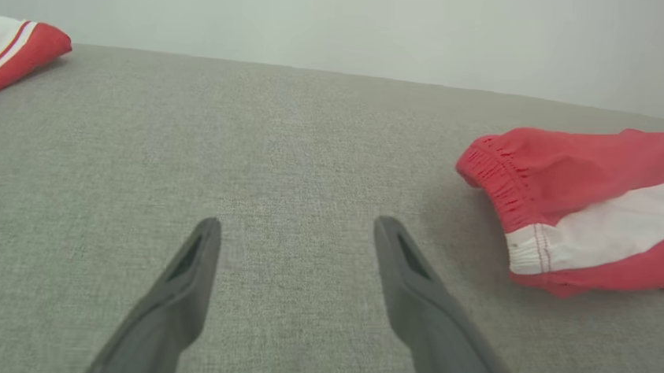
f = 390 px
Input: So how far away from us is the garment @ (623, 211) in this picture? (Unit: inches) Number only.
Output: 9.4
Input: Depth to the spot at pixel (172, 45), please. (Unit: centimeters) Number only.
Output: 62.6
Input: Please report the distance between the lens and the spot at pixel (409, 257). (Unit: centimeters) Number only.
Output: 9.3
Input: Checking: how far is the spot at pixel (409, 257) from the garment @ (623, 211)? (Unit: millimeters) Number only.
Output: 212
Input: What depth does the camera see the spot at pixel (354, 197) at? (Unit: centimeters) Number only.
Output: 25.9
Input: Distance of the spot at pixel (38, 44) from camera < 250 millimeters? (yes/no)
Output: No.
